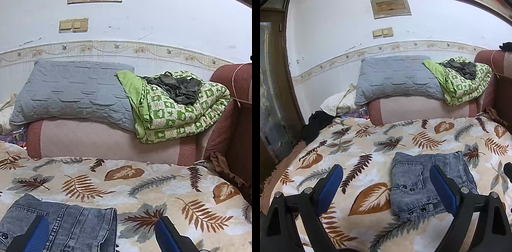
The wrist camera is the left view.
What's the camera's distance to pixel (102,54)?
99.9 centimeters

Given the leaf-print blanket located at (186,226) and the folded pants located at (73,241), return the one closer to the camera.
the folded pants

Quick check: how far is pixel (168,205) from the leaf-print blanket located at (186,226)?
9.3 centimeters

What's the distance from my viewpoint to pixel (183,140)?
81.4 centimeters

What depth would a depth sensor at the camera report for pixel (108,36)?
98.4 centimeters

